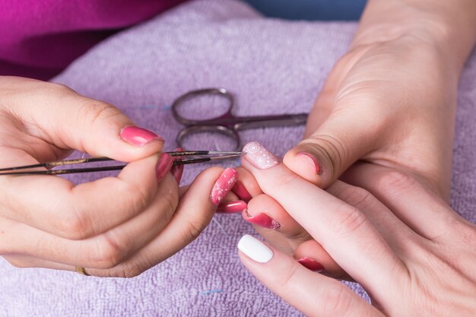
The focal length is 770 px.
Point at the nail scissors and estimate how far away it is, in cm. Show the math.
Location: (227, 118)
Endpoints: (172, 114), (305, 122)
Size in the image = sqrt((305 - 172)^2 + (122 - 114)^2) = 133 px
True size ≈ 7.3 cm
Depth = focal length * true size / size in the image = 770 * 7.3 / 133 = 42.3 cm
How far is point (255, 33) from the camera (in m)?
0.49
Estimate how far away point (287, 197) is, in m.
0.34
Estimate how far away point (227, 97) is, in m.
0.45
